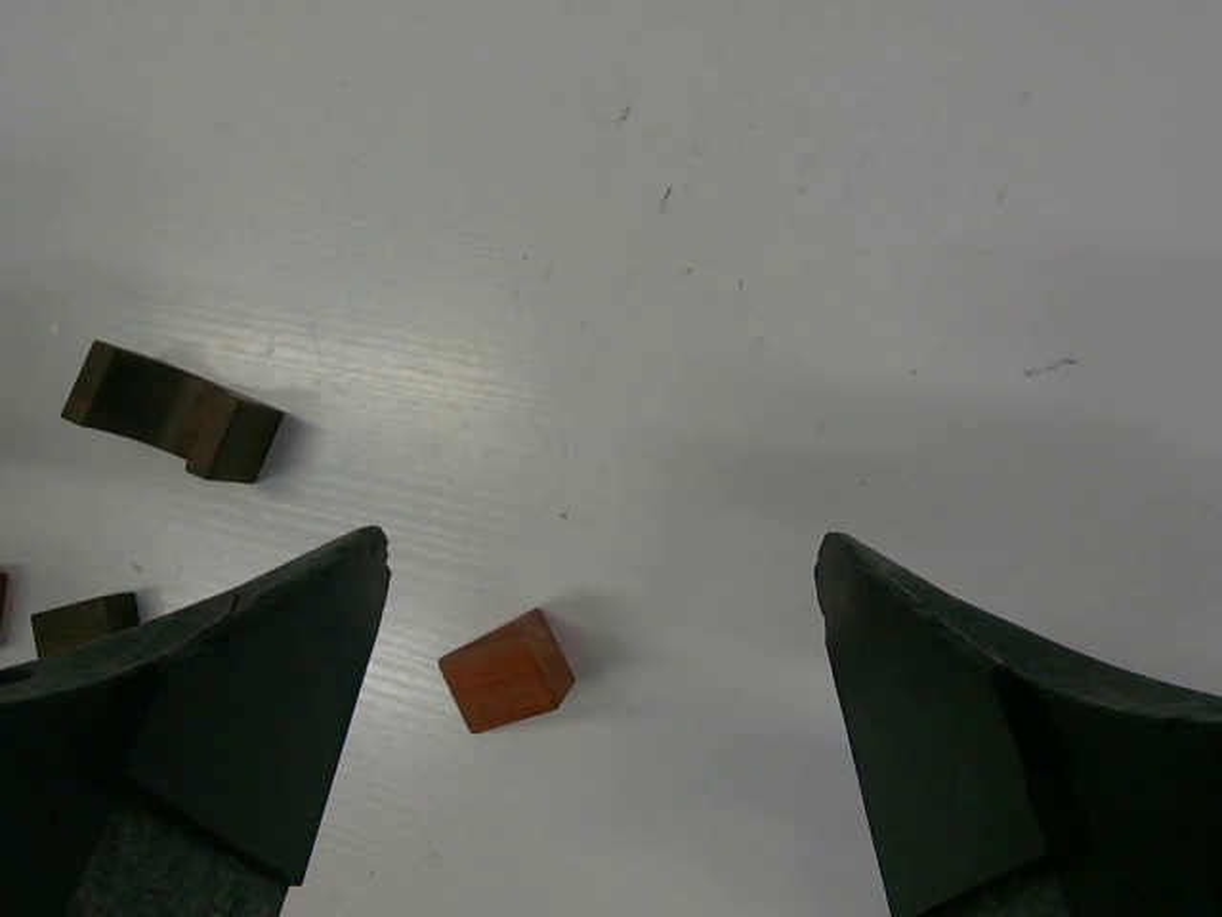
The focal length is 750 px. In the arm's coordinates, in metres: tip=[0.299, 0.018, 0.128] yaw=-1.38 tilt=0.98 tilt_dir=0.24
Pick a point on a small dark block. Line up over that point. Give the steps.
Small dark block: at (83, 619)
Where the gripper would land: (641, 542)
Gap right in the picture ≈ -0.198 m
Gap up in the picture ≈ -0.028 m
Picture right, in the arm's axes = (cos(yaw), sin(yaw)) = (cos(-1.38), sin(-1.38)) = (0.190, -0.982)
Picture up, in the arm's axes = (-sin(yaw), cos(yaw)) = (0.982, 0.190)
Move = gap right × picture right + gap up × picture up = -0.198 × (0.190, -0.982) + (-0.028) × (0.982, 0.190) = (-0.065, 0.189) m
New position = tip + move = (0.299, 0.018) + (-0.065, 0.189) = (0.234, 0.207) m
Distance to move = √((-0.065)² + 0.189²) = 0.200 m
Lined up before the move (within 0.02 m)? 0.200 ≥ 0.02, so no
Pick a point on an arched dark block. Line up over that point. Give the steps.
Arched dark block: at (174, 409)
Where the gripper would land: (641, 542)
Gap right in the picture ≈ -0.166 m
Gap up in the picture ≈ 0.046 m
Picture right, in the arm's axes = (cos(yaw), sin(yaw)) = (cos(-1.38), sin(-1.38)) = (0.190, -0.982)
Picture up, in the arm's axes = (-sin(yaw), cos(yaw)) = (0.982, 0.190)
Move = gap right × picture right + gap up × picture up = -0.166 × (0.190, -0.982) + 0.046 × (0.982, 0.190) = (0.014, 0.172) m
New position = tip + move = (0.299, 0.018) + (0.014, 0.172) = (0.313, 0.190) m
Distance to move = √(0.014² + 0.172²) = 0.173 m
Lined up before the move (within 0.02 m)? 0.173 ≥ 0.02, so no
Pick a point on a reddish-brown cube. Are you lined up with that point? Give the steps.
Reddish-brown cube: at (506, 669)
Where the gripper would land: (641, 542)
Gap right in the picture ≈ -0.040 m
Gap up in the picture ≈ -0.040 m
Picture right, in the arm's axes = (cos(yaw), sin(yaw)) = (cos(-1.38), sin(-1.38)) = (0.190, -0.982)
Picture up, in the arm's axes = (-sin(yaw), cos(yaw)) = (0.982, 0.190)
Move = gap right × picture right + gap up × picture up = -0.040 × (0.190, -0.982) + (-0.040) × (0.982, 0.190) = (-0.047, 0.032) m
New position = tip + move = (0.299, 0.018) + (-0.047, 0.032) = (0.252, 0.050) m
Distance to move = √((-0.047)² + 0.032²) = 0.057 m
Lined up (within 0.02 m)? 0.057 ≥ 0.02, so no
